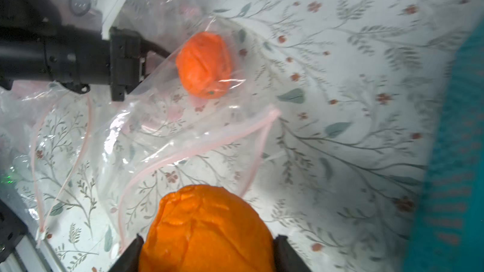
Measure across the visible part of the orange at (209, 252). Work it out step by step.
Actual size ≈ 5.3 cm
Edges: (141, 252), (272, 252)
Size in pixels = 272 − 141 = 131 px
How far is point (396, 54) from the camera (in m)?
0.240
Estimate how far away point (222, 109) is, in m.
0.272
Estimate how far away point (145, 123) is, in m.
0.293
